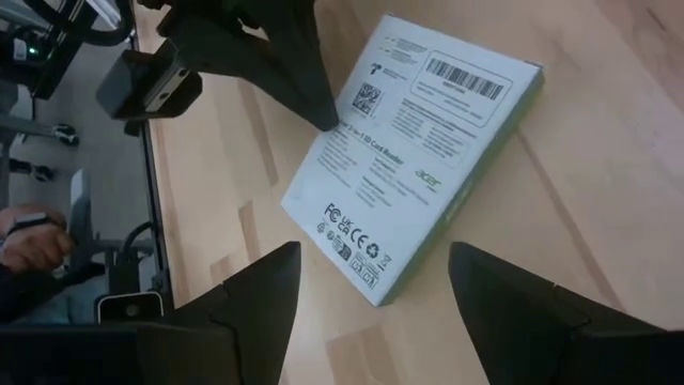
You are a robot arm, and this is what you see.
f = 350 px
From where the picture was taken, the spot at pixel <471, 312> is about 9 cm away.
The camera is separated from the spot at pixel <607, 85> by 13 cm.
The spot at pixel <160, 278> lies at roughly 29 cm from the camera.
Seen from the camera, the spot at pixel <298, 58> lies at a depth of 17 cm.
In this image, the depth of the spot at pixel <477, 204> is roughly 15 cm.
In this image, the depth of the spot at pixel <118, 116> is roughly 19 cm.
